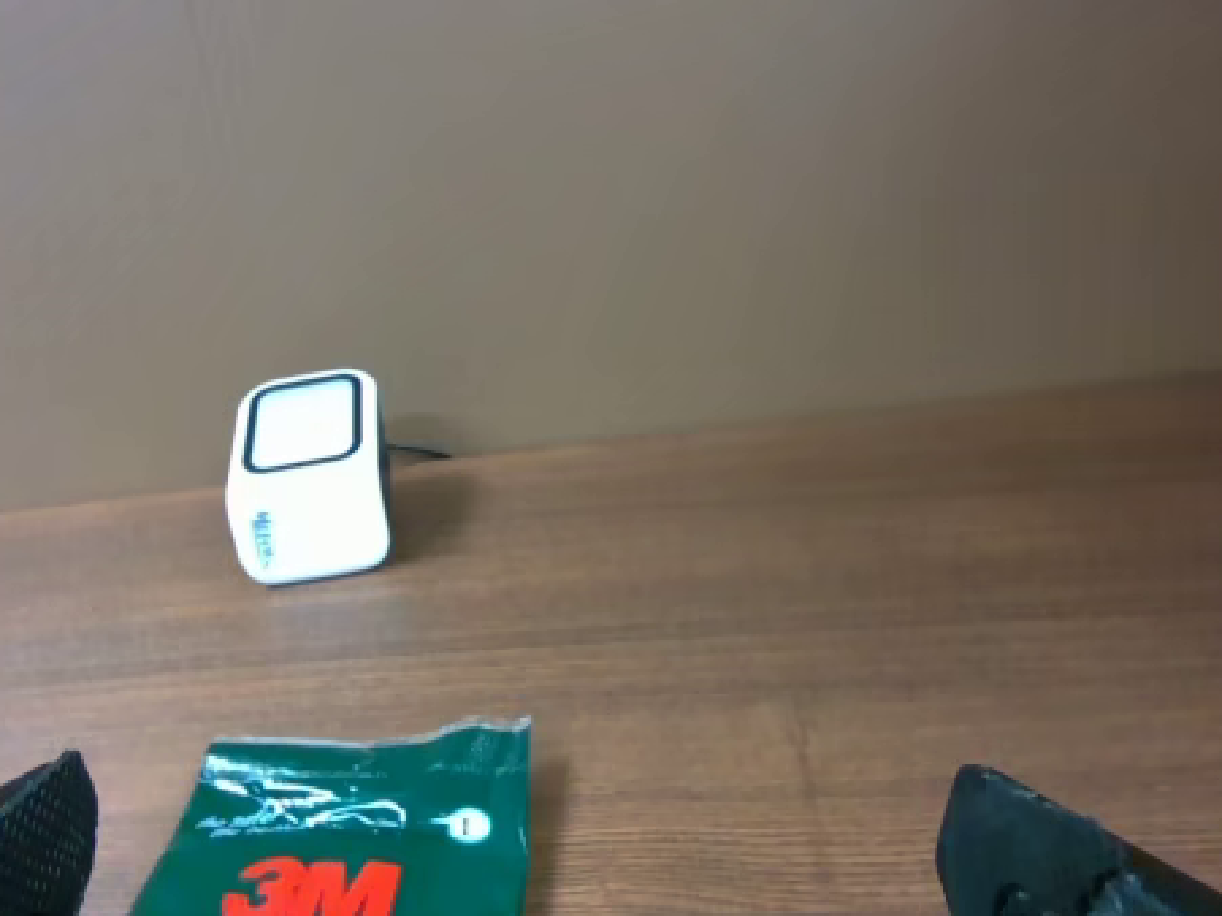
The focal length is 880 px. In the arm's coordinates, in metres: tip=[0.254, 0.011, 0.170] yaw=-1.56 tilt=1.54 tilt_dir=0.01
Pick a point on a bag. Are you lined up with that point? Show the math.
Bag: pixel (348, 855)
Where the gripper would land, going straight down: below the picture
Gap right in the picture ≈ -0.084 m
Gap up in the picture ≈ 0.149 m
Picture right, in the arm's axes = (cos(yaw), sin(yaw)) = (cos(-1.56), sin(-1.56)) = (0.011, -1.000)
Picture up, in the arm's axes = (-sin(yaw), cos(yaw)) = (1.000, 0.011)
Move = gap right × picture right + gap up × picture up = -0.084 × (0.011, -1.000) + 0.149 × (1.000, 0.011) = (0.148, 0.086) m
New position = tip + move = (0.254, 0.011) + (0.148, 0.086) = (0.402, 0.097) m
Length of the move = √(0.148² + 0.086²) = 0.171 m
Lined up (within 0.02 m)? 0.171 ≥ 0.02, so no
